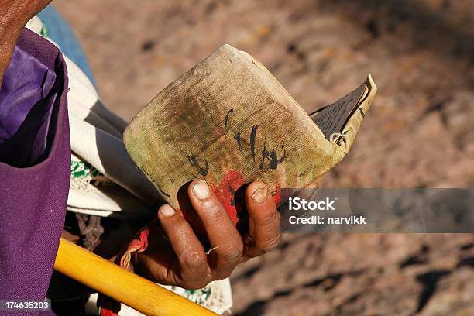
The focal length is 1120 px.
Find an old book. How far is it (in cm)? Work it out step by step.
Pixel: (240, 131)
Edges: (124, 135), (361, 121)
Size in the image = √((361 - 124)² + (135 - 121)²) = 237 px
Actual size ≈ 15.0 cm
Distance = focal length × actual size / size in the image = 1120 × 15.0 / 237 = 70.9 cm
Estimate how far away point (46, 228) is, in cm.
68.1
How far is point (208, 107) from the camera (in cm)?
69.5
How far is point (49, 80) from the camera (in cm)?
71.2
